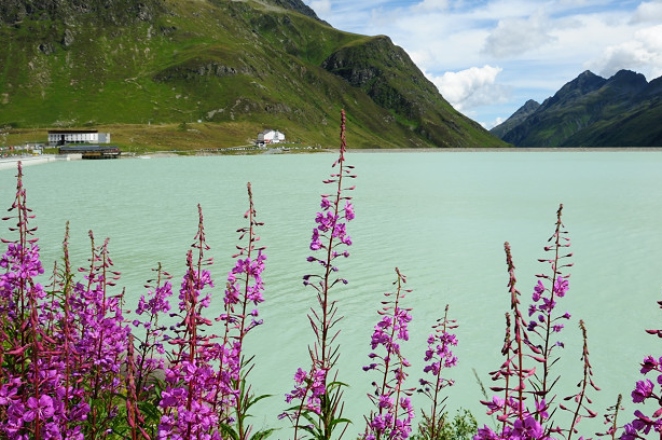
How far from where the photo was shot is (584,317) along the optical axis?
64.8 feet

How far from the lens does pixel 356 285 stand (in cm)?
2358

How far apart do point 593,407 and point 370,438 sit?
940cm

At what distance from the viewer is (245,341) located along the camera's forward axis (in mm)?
17880

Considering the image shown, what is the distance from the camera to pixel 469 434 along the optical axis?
31.2 ft

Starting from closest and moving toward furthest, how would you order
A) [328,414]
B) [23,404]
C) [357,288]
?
1. [23,404]
2. [328,414]
3. [357,288]

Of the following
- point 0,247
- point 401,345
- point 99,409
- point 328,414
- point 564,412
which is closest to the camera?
point 328,414

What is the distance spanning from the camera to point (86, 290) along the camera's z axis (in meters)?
9.15

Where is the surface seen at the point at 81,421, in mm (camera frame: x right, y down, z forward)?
(-2365, 1921, 5459)

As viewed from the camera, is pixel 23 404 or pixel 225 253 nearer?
pixel 23 404

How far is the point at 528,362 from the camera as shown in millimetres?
12401

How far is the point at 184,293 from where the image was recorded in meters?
4.42

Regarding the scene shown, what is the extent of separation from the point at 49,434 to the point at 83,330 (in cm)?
377

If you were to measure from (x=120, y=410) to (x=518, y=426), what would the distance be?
705 cm

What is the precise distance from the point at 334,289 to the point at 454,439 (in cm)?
1457

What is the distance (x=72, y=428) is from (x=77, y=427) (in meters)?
0.26

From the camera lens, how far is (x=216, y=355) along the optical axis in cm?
497

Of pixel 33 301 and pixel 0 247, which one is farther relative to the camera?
pixel 0 247

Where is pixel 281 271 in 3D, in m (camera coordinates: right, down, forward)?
(-2.23, 2.41, 25.72)

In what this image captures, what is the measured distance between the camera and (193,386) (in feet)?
12.8

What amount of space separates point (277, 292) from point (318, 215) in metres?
16.7

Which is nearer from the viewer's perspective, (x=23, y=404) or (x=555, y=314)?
(x=23, y=404)

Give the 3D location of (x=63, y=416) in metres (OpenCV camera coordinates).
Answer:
(-2.41, 1.78, 5.18)
